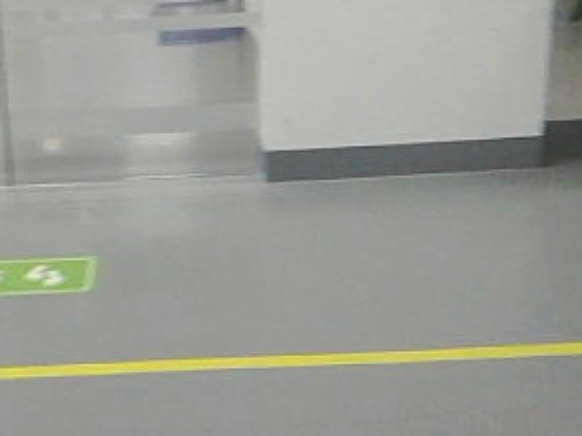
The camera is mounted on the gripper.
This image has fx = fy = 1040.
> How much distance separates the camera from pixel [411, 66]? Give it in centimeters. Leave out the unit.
354.9
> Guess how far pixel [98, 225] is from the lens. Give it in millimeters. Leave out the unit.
3136
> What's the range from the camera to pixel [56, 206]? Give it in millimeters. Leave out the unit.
3305
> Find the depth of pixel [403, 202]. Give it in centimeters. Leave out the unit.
334.2
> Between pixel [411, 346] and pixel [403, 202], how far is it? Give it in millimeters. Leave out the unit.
1064
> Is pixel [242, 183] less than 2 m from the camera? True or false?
false
